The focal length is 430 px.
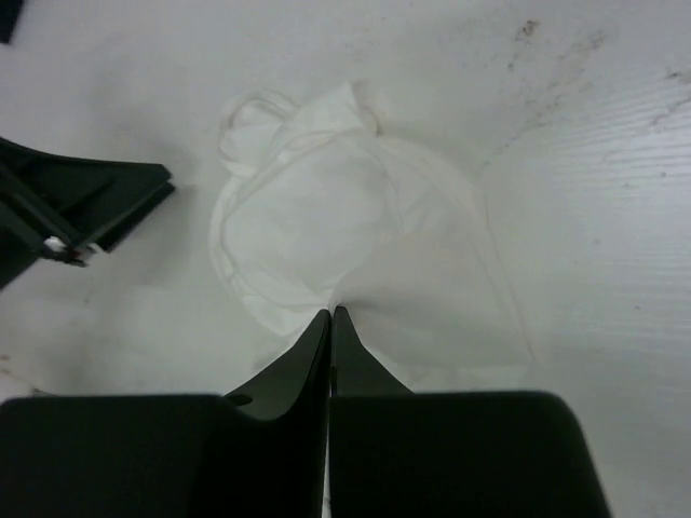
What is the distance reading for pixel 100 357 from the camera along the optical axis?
437 mm

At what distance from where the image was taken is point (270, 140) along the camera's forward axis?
0.31 metres

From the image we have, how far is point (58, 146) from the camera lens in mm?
493

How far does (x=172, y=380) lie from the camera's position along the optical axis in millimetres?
368

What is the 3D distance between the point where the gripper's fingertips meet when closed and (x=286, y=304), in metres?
0.17

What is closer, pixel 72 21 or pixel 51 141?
pixel 72 21

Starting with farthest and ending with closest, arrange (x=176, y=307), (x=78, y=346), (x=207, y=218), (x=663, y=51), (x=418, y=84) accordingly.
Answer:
1. (x=78, y=346)
2. (x=176, y=307)
3. (x=207, y=218)
4. (x=418, y=84)
5. (x=663, y=51)

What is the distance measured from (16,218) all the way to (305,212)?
183 mm

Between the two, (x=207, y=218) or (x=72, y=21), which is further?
(x=72, y=21)

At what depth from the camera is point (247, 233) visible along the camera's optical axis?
0.33 m

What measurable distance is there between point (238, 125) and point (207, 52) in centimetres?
7.7

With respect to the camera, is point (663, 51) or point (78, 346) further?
point (78, 346)

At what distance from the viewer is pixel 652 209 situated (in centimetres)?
18.0

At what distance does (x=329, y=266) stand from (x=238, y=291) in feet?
0.28

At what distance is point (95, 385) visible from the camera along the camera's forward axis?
0.44 m

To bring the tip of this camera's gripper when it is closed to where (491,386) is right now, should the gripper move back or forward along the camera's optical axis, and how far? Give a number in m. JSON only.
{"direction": "forward", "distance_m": 0.070}

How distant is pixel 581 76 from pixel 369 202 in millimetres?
125

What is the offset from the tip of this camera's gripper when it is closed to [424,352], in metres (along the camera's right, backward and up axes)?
(0.049, -0.095, -0.032)

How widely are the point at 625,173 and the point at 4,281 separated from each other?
37.9 cm

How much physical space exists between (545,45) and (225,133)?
0.23 m

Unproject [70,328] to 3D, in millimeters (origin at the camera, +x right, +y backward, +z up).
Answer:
(-313, -476, -75)

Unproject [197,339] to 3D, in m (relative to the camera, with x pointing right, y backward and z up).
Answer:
(-0.124, -0.349, -0.063)

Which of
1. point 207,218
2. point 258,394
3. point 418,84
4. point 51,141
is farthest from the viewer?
point 51,141

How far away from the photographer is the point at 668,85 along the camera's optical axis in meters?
0.18

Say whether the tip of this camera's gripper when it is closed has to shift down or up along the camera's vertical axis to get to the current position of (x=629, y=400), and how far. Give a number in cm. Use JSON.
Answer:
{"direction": "down", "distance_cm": 4.1}

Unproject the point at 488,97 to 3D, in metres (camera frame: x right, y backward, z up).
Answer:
(0.073, -0.218, 0.085)

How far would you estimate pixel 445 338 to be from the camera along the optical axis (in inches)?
9.20
